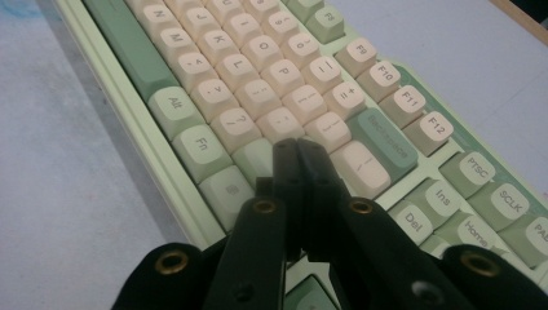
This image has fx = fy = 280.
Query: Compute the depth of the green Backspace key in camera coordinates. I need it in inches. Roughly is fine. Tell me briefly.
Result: Roughly 5 inches.
